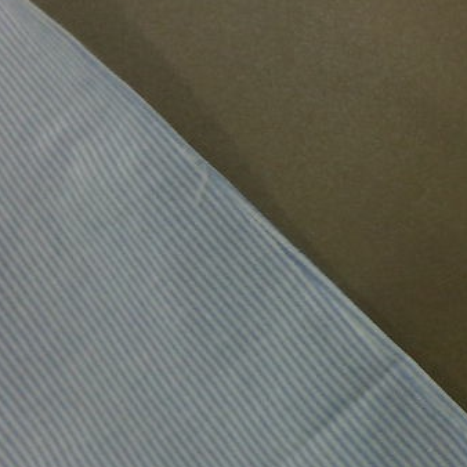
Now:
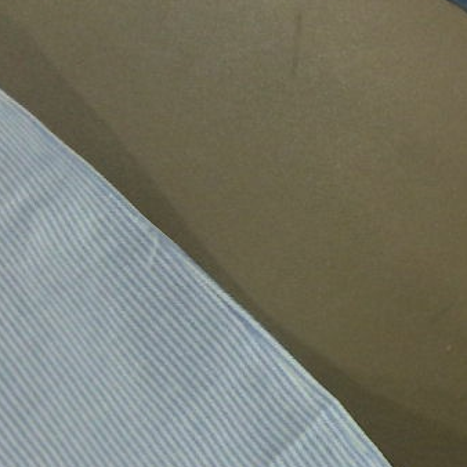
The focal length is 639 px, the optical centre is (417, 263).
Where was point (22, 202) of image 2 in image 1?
[61, 132]
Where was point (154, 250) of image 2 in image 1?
[202, 185]
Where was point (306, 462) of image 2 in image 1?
[371, 415]
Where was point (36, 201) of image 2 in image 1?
[76, 130]
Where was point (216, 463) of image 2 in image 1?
[270, 416]
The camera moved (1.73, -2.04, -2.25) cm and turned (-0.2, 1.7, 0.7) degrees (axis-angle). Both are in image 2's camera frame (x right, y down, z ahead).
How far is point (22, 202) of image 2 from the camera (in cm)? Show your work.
In image 1: (61, 132)
Lens distortion: small
Without the rotation = (61, 132) rotated by (0.2, -1.7, -0.7) degrees = (34, 132)
Disparity in y = 132 - 202 = -70 px
Pixels from centre = 132 - 263 = -131 px
Depth = (focal length * move down - pixels from centre * move ahead) / disparity = (639 * (-2.04) - (-131) * (-2.25)) / (-70) = (-1303.56 - 294.75) / (-70) = -1598.31 / (-70) = 22.8 cm
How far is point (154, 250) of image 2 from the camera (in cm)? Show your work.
In image 1: (202, 185)
Lens distortion: small
Without the rotation = (202, 185) rotated by (0.2, -1.7, -0.7) degrees = (180, 185)
Disparity in y = 185 - 250 = -65 px
Pixels from centre = 185 - 263 = -78 px
Depth = (focal length * move down - pixels from centre * move ahead) / disparity = (639 * (-2.04) - (-78) * (-2.25)) / (-65) = (-1303.56 - 175.5) / (-65) = -1479.06 / (-65) = 22.8 cm
